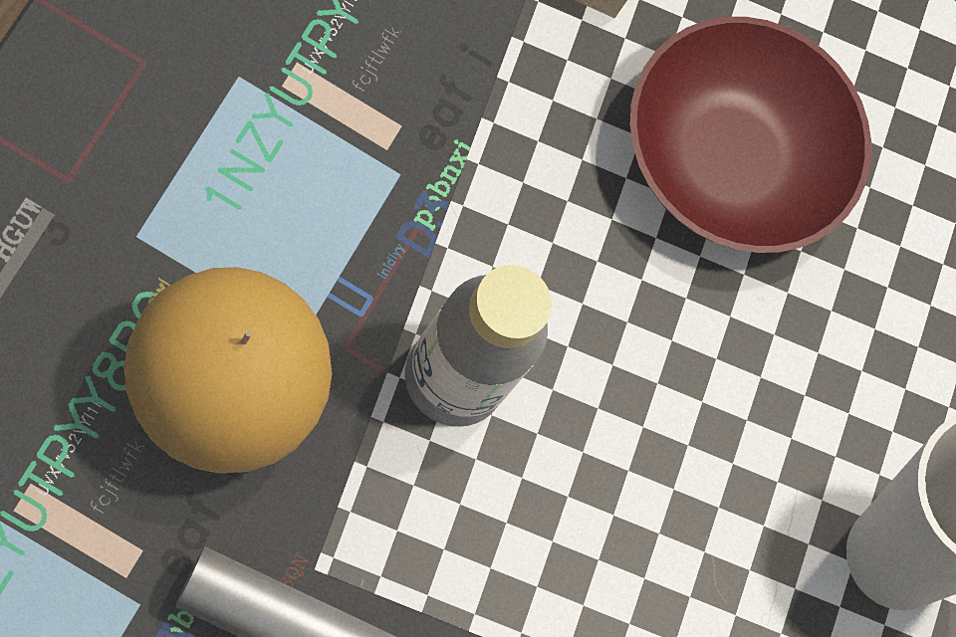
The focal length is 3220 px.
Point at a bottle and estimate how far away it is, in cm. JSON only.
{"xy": [479, 345], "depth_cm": 125.9}
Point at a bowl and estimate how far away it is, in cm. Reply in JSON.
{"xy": [750, 134], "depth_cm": 140.4}
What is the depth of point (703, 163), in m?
1.394
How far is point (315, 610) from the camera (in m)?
1.270
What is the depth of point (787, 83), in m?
1.406
